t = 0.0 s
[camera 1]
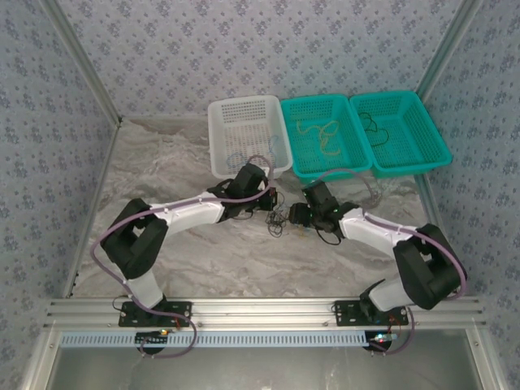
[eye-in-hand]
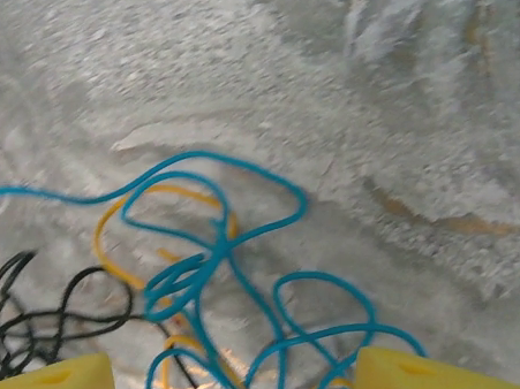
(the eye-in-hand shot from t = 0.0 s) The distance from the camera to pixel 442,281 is 12 cm.
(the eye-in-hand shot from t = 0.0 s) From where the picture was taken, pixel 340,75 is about 13 cm away.
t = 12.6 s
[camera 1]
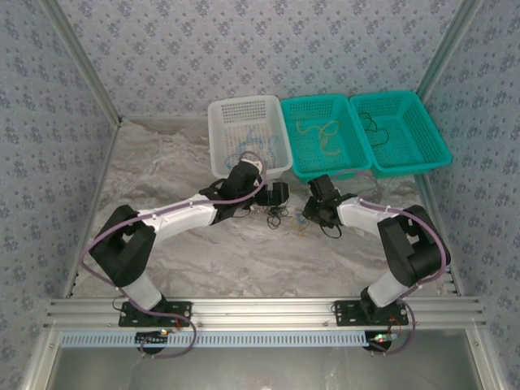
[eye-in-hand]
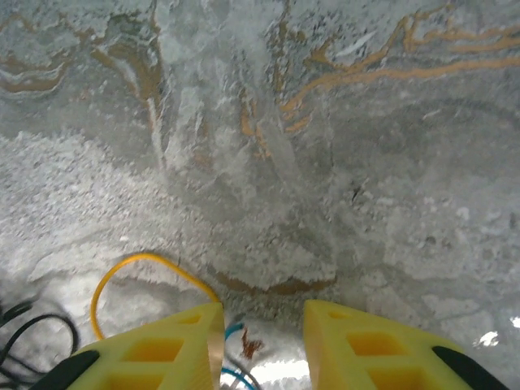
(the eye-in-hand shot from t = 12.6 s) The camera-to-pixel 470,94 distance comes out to 8 cm.
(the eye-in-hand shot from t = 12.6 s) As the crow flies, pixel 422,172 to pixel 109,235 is 10 cm.
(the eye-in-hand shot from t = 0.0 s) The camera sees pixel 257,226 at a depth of 13 cm.
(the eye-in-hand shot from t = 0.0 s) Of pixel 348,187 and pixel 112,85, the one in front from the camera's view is pixel 348,187.
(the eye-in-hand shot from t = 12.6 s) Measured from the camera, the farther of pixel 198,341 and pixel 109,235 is pixel 109,235.
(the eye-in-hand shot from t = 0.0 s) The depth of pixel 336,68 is 13 cm.
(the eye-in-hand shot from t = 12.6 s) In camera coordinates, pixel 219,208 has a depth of 10 cm.
